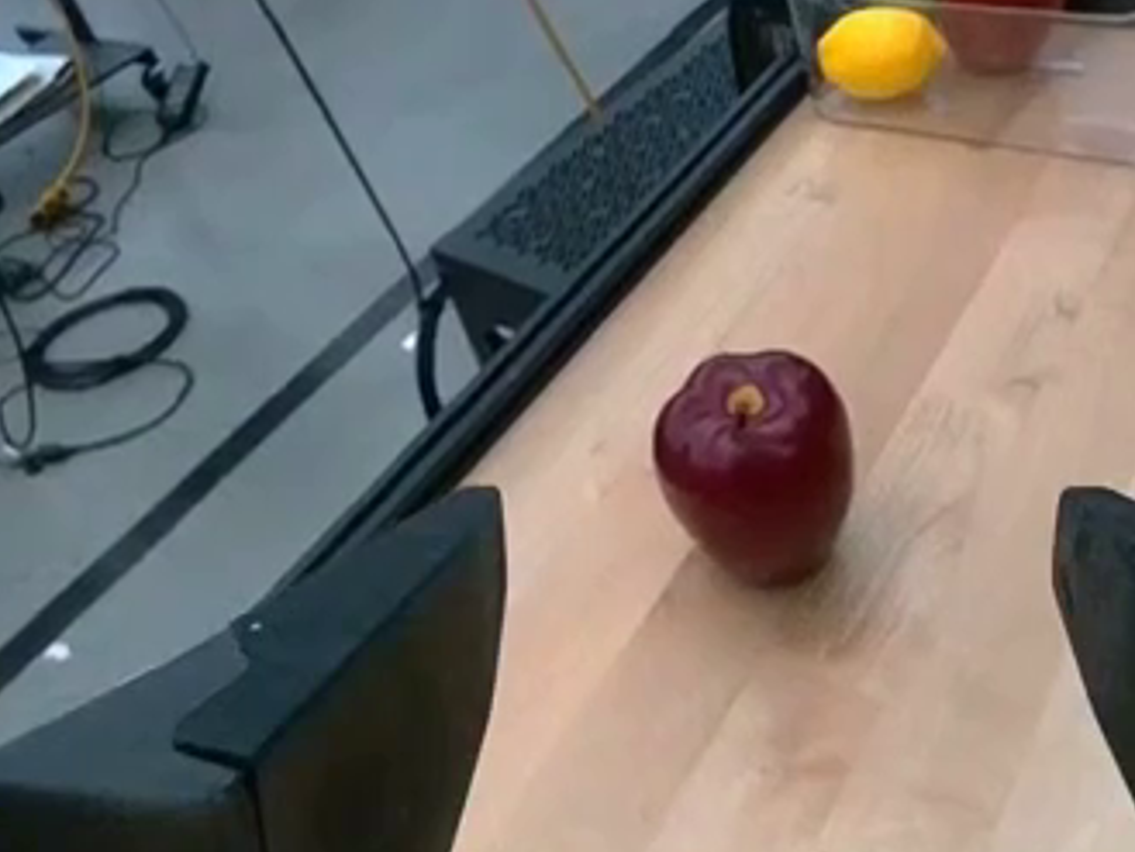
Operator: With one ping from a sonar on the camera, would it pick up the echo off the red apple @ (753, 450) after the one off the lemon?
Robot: no
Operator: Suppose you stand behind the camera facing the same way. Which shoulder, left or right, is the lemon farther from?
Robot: left
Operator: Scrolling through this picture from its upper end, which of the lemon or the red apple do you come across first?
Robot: the lemon
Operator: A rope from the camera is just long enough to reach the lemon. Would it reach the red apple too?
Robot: yes
